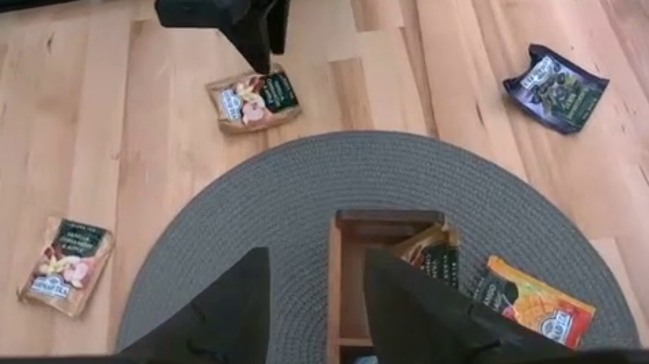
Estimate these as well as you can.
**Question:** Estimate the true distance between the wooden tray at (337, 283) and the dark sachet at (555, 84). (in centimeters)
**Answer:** About 26.1 cm apart.

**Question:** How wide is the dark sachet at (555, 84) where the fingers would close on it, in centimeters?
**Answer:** The dark sachet at (555, 84): about 6.7 cm.

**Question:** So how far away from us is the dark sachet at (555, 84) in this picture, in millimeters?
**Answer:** Roughly 370 mm.

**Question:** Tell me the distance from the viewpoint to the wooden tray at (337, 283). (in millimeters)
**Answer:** 289 mm.

